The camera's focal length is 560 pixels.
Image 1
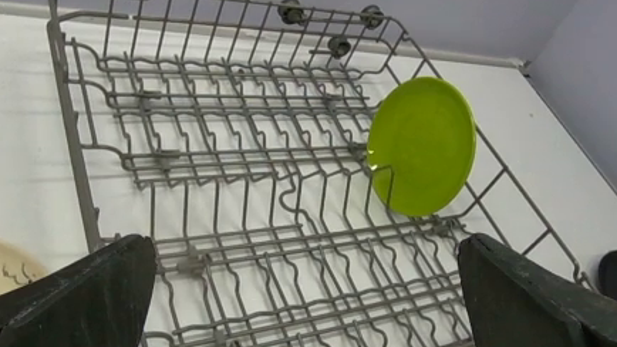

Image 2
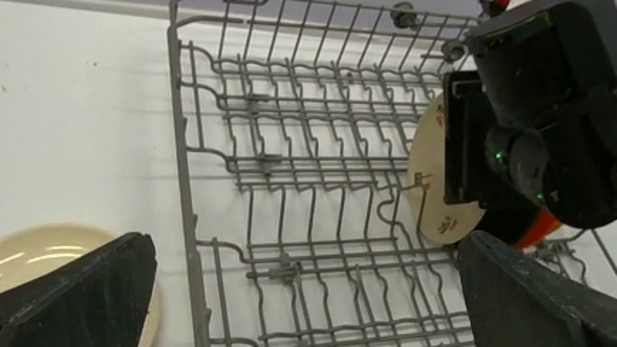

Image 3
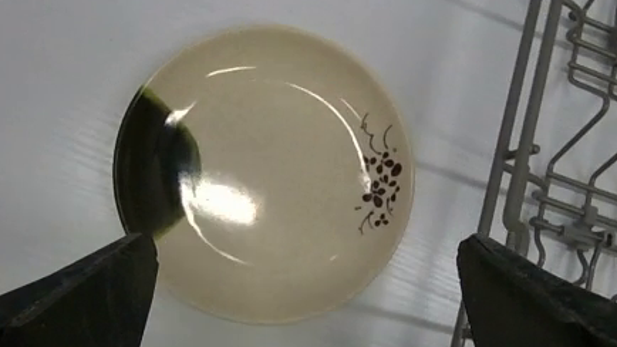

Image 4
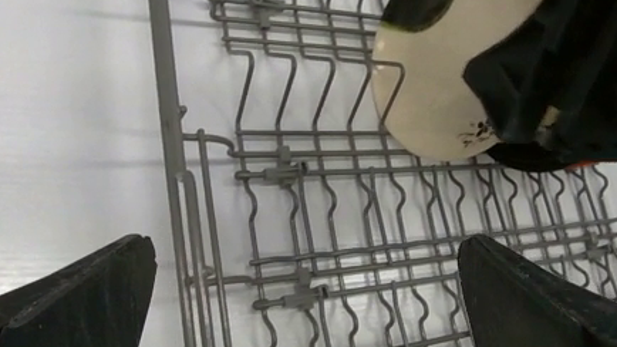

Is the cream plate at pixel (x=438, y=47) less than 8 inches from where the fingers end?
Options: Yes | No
No
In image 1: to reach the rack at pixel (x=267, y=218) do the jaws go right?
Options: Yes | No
No
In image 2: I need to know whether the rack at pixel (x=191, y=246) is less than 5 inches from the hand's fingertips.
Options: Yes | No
No
